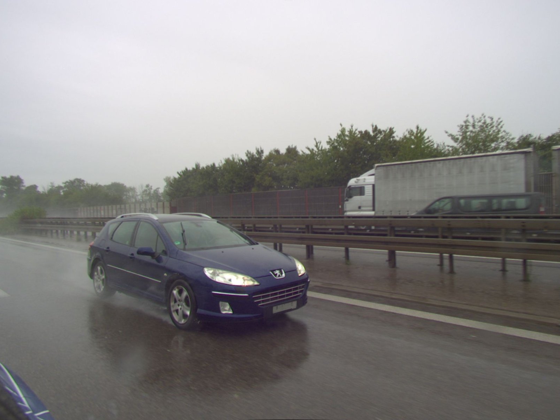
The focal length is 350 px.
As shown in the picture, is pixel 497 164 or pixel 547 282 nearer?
pixel 547 282

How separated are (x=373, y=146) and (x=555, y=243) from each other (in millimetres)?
27013

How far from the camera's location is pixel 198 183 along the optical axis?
4817cm

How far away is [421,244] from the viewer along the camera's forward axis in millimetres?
7577

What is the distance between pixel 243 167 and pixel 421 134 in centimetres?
2212

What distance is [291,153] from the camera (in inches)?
1721

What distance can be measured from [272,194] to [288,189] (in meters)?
3.15

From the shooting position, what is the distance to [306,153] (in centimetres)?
3689

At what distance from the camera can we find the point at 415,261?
8.92 meters

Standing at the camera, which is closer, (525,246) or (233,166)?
(525,246)

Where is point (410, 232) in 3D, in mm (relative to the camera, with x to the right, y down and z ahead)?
(3464, 582, 9196)

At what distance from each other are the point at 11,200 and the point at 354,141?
102ft

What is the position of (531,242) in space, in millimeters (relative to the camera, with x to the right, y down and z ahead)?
(5261, 667, 7153)

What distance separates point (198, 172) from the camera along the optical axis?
4713cm

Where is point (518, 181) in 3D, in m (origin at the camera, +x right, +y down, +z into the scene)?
(11.01, -1.30, 15.82)

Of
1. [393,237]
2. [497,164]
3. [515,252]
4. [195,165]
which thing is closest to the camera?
[515,252]

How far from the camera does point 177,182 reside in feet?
177

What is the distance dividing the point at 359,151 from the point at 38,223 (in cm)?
2880

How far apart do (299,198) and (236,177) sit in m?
12.8

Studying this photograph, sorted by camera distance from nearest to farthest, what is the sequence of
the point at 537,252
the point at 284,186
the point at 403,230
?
1. the point at 537,252
2. the point at 403,230
3. the point at 284,186

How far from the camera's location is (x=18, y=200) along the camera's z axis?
10.1ft

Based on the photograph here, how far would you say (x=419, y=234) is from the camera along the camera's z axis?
8.64 metres

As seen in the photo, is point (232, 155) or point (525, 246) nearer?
point (525, 246)
